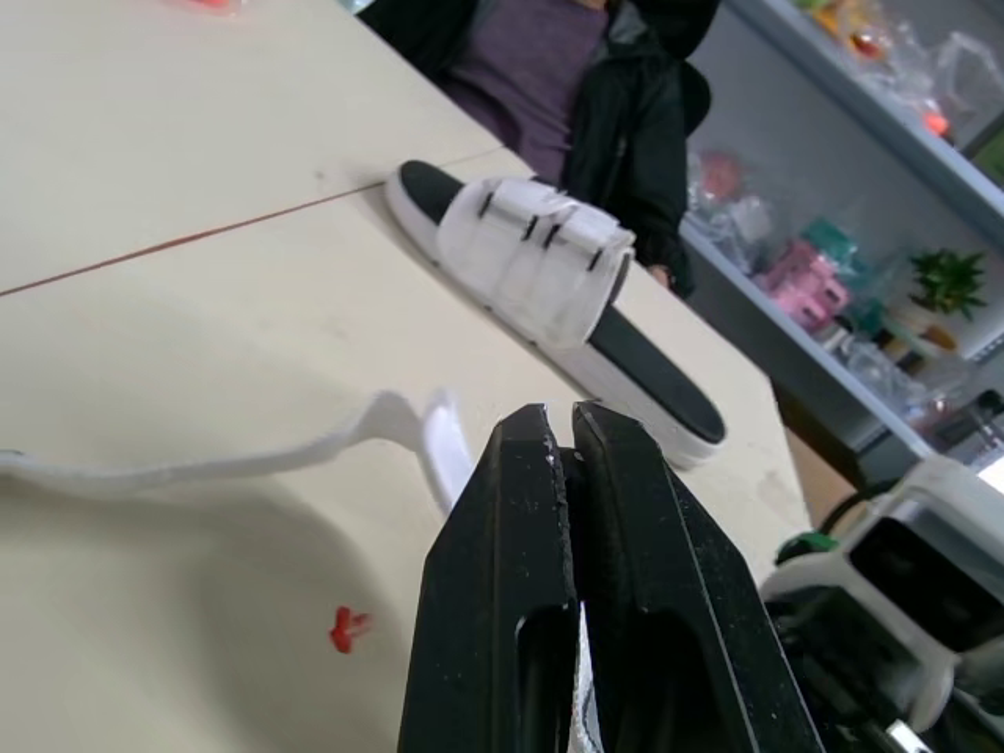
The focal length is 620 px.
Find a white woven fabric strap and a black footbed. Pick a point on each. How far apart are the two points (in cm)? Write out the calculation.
White woven fabric strap: pixel (538, 254), depth ≈ 35.1 cm
Black footbed: pixel (433, 189), depth ≈ 38.8 cm
Difference in the image plane ≈ 8.0 cm
Depth difference = 38.8 − 35.1 = 3.7 cm
Distance = √(difference in the image plane² + depth difference²) = √(8.0² + 3.7²) = 8.8 cm
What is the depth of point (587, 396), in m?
0.378
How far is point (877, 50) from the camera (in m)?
1.294
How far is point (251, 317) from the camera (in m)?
0.247
